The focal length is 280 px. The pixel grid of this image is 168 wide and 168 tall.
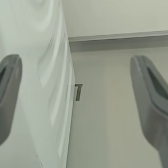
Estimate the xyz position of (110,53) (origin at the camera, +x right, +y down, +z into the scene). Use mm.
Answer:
(95, -114, 1020)

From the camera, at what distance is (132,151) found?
68.5cm

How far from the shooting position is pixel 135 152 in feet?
2.234

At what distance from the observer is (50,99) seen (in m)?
0.532

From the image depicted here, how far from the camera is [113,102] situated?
2.697ft

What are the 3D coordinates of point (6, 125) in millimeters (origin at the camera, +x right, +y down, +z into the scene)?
(-24, 13, 89)

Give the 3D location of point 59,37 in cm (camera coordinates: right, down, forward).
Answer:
(-5.7, -11.1, 65.2)

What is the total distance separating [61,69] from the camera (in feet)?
2.115

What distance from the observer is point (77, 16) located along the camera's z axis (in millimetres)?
949

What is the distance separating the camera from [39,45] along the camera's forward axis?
47.1 centimetres

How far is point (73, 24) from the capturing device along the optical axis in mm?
972

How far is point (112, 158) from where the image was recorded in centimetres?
67.3
